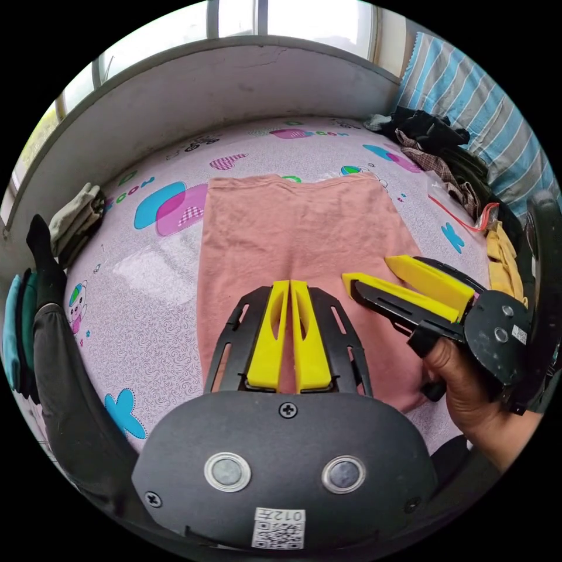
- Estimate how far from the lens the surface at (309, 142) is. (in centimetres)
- approx. 34.9cm
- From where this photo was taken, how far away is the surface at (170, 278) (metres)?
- approx. 0.179m
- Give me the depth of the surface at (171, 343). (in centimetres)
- approx. 14.8cm
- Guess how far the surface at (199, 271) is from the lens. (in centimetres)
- approx. 17.3cm
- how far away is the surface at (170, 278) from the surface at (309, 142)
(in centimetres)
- approx. 47.4cm
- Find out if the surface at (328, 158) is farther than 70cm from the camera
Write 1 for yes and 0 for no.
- 0
